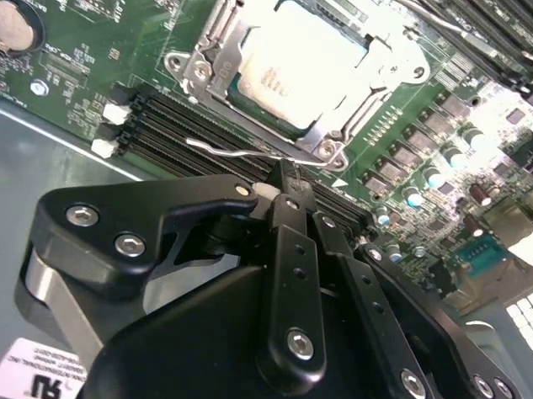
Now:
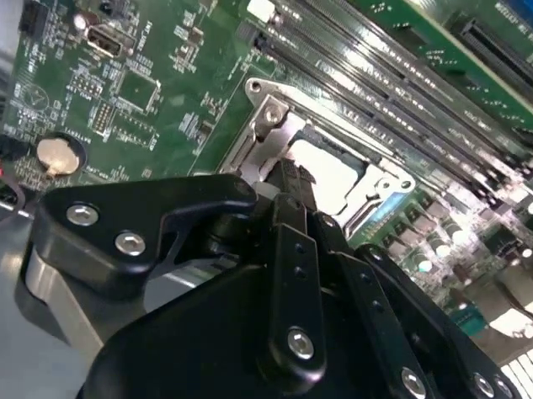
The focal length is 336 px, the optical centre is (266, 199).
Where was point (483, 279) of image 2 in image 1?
[505, 203]
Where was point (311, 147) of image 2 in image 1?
[302, 12]
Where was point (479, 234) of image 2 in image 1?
[504, 144]
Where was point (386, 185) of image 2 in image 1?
[394, 69]
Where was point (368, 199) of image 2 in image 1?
[372, 90]
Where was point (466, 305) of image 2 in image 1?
[482, 232]
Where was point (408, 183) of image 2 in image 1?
[421, 70]
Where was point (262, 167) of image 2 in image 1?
[244, 41]
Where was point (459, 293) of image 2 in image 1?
[475, 220]
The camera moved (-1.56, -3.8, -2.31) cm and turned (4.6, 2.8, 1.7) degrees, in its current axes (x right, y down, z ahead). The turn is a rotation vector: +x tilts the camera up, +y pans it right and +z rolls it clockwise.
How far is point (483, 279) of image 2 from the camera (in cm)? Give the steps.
In image 1: (505, 203)
Lens distortion: small
Without the rotation = (505, 203) rotated by (-4.6, -2.8, -1.7) degrees = (482, 223)
Disparity in y = 223 - 279 = -56 px
Pixels from centre = 223 - 199 = 24 px
Depth = (focal length * move down - pixels from centre * move ahead) / disparity = (336 * (-3.8) - 24 * (-2.31)) / (-56) = (-1276.8 - (-55.44)) / (-56) = -1221.36 / (-56) = 21.8 cm
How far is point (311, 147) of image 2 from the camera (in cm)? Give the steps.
In image 1: (302, 12)
Lens distortion: small
Without the rotation = (302, 12) rotated by (-4.6, -2.8, -1.7) degrees = (279, 46)
Disparity in y = 46 - 147 = -101 px
Pixels from centre = 46 - 199 = -153 px
Depth = (focal length * move down - pixels from centre * move ahead) / disparity = (336 * (-3.8) - (-153) * (-2.31)) / (-101) = (-1276.8 - 353.43) / (-101) = -1630.23 / (-101) = 16.1 cm
